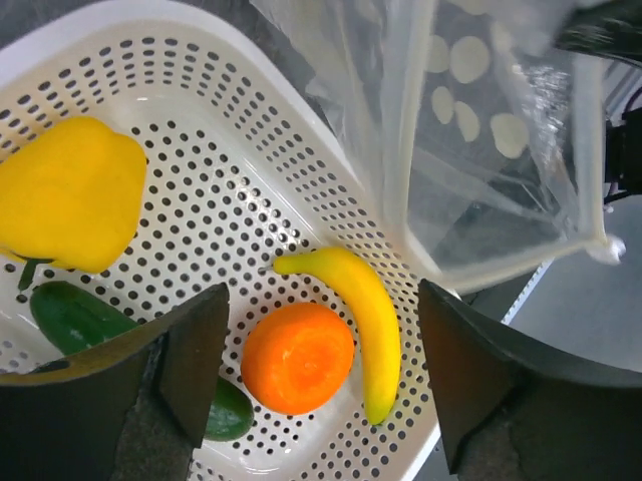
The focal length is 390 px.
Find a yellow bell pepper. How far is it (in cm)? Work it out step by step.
Pixel: (72, 184)
Edge pixels: (73, 118), (73, 267)
Span in the image = 267 − 118 = 149 px
Actual span ≈ 8.3 cm
Distance = focal length × actual span / span in the image = 390 × 8.3 / 149 = 21.7 cm
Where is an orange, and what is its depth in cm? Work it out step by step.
Pixel: (299, 350)
Edge pixels: (256, 398), (338, 316)
Span in the image = √((338 − 256)² + (398 − 316)²) = 116 px
Actual span ≈ 8.2 cm
Distance = focal length × actual span / span in the image = 390 × 8.2 / 116 = 27.6 cm
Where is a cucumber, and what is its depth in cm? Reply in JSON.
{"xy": [72, 318], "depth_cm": 23.1}
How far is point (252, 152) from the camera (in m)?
0.303
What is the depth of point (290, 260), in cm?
31.4
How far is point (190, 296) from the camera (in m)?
0.295
